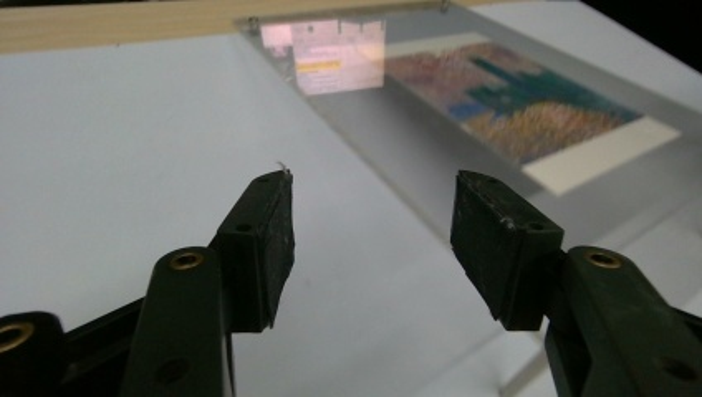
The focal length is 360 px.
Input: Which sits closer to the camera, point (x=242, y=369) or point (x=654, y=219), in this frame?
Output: point (x=242, y=369)
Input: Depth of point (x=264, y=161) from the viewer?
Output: 22 cm
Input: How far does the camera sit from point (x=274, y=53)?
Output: 30 cm
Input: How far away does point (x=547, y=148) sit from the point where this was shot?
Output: 29 cm
